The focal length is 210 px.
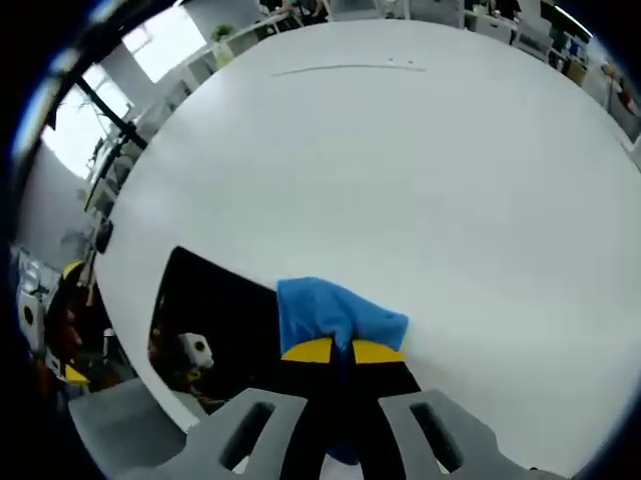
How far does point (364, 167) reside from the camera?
0.176m

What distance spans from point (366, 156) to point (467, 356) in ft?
0.602

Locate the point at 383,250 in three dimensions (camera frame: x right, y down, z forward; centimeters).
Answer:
(3.6, 0.4, 14.7)

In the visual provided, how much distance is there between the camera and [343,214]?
0.539 ft

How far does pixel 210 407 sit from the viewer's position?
12.4 cm

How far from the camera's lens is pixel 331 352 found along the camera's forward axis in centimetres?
9.1

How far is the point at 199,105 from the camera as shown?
1.241 ft

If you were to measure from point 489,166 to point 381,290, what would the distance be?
0.514 ft

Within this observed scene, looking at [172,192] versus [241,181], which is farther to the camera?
[172,192]

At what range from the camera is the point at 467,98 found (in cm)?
18.8

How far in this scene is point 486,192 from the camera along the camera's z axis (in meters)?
0.142

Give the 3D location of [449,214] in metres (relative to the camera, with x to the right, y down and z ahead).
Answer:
(0.090, -0.023, 0.144)

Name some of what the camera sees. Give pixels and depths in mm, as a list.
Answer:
- blue cleaning cloth (331,315): 111 mm

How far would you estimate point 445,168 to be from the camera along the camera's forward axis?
0.520ft

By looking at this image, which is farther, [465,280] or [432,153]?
[432,153]

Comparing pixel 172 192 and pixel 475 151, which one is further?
pixel 172 192

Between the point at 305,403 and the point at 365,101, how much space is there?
0.928ft

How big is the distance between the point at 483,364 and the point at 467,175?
0.504 feet
